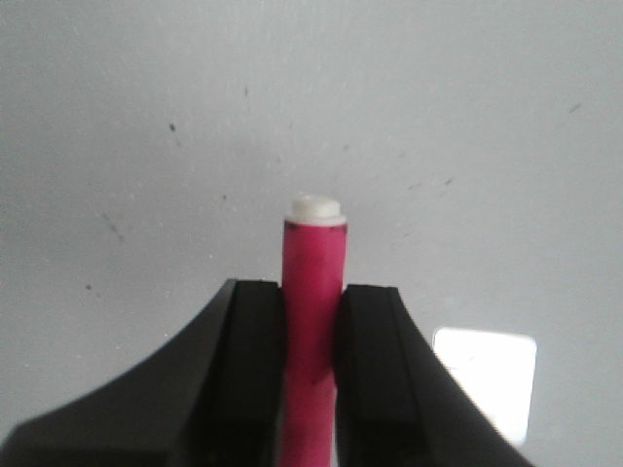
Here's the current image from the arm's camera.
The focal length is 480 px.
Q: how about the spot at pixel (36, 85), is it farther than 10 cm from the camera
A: Yes.
